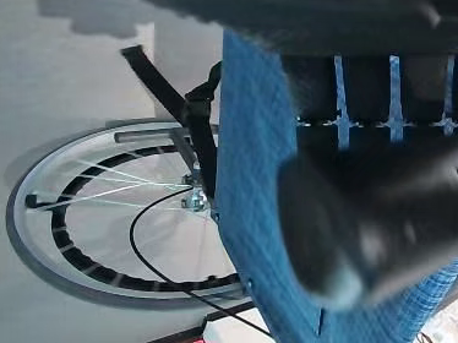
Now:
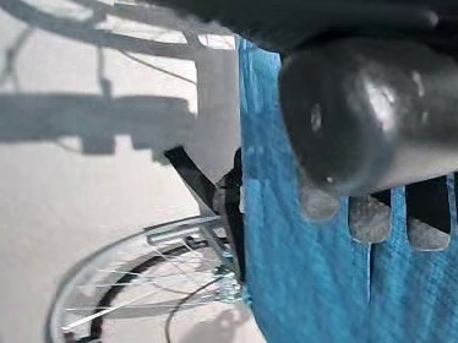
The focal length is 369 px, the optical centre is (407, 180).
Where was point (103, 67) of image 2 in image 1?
hidden
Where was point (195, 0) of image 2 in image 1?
on the gripper
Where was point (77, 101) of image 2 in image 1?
hidden
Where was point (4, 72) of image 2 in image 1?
hidden
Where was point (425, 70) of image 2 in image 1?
on the gripper
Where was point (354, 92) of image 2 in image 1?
moved
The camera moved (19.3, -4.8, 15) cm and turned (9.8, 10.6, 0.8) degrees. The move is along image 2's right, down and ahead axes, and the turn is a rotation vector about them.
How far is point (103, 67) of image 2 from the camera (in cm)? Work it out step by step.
Match in image 1: hidden, so can't triangulate
Depth ≈ 67.4 cm
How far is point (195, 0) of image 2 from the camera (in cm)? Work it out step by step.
Match in image 1: it moves with the camera, so can't triangulate
Depth ≈ 5.4 cm
